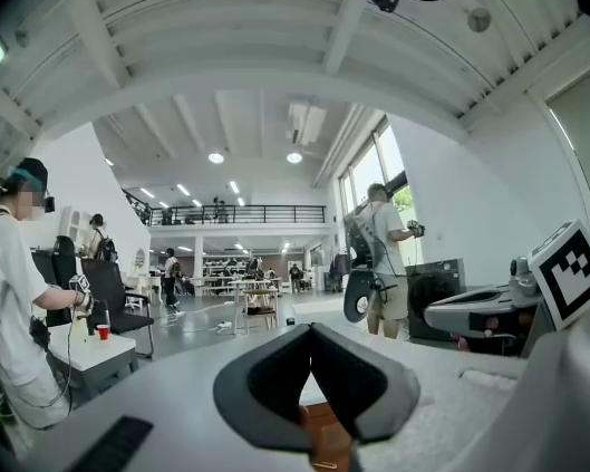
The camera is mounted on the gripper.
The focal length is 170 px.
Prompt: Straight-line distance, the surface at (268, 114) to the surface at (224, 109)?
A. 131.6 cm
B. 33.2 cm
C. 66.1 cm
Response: A

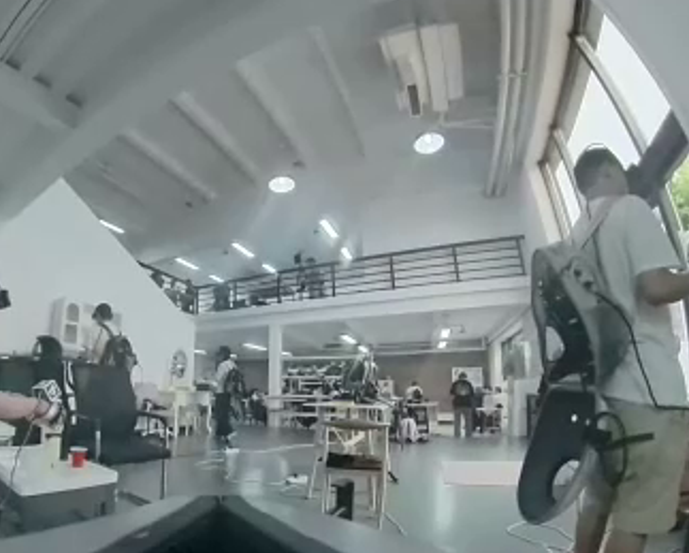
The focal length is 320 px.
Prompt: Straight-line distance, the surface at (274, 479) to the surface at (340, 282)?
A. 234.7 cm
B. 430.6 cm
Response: B

